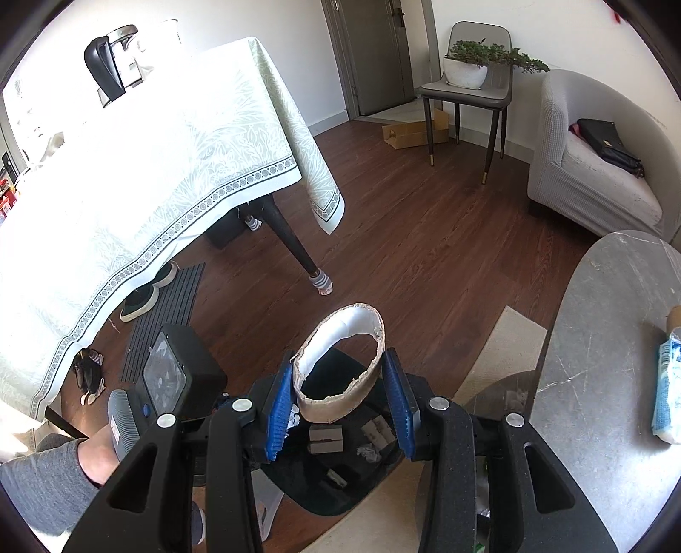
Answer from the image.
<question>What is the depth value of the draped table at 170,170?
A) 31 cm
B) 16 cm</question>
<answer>A) 31 cm</answer>
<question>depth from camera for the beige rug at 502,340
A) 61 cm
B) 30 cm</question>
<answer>A) 61 cm</answer>
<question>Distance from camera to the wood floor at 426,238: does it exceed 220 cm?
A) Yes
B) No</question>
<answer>B) No</answer>
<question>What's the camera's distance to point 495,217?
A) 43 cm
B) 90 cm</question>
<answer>B) 90 cm</answer>
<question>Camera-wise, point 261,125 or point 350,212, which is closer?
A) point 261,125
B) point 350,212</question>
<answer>A) point 261,125</answer>
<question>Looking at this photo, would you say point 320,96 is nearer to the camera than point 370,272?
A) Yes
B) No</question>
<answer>B) No</answer>
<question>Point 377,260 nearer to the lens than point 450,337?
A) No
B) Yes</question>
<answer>A) No</answer>
